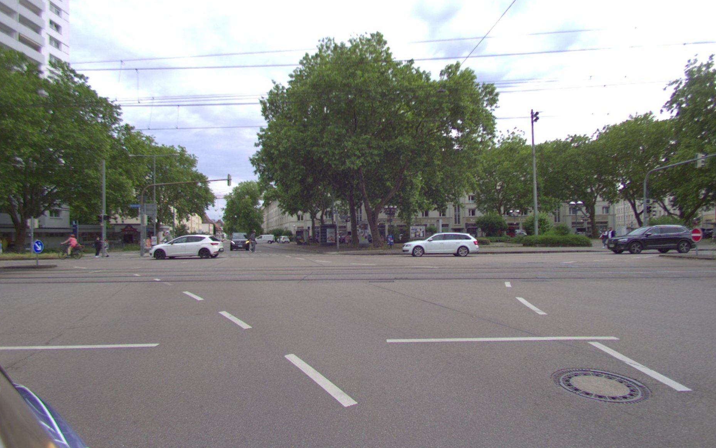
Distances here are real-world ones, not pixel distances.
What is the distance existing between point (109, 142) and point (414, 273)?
4499 centimetres

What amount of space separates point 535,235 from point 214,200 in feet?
178

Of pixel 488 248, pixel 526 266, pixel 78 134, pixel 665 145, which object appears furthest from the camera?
pixel 665 145

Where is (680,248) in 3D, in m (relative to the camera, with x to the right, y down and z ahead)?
(18.88, 1.41, 22.66)

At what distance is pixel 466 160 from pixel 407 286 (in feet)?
77.3

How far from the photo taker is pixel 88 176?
3822 cm

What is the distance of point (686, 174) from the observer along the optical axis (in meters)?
55.4

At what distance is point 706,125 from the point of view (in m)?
46.8

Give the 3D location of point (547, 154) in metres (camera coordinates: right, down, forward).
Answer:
(30.71, -10.86, 62.57)

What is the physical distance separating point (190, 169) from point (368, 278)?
67.6 meters

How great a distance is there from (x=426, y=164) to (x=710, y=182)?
1355 inches

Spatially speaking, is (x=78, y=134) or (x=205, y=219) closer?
(x=78, y=134)

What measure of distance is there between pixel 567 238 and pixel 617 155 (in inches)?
1371

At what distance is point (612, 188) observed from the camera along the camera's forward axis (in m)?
70.3

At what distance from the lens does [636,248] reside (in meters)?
22.8

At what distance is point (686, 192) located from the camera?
49350mm

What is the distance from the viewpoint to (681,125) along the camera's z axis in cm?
5011

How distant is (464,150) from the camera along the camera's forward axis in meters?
30.5

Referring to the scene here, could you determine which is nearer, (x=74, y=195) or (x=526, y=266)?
(x=526, y=266)

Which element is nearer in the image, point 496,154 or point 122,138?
point 122,138

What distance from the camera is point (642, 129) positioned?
55187mm

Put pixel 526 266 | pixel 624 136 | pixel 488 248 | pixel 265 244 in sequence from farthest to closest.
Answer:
1. pixel 265 244
2. pixel 624 136
3. pixel 488 248
4. pixel 526 266

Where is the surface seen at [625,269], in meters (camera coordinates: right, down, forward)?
(8.90, 1.46, 12.87)
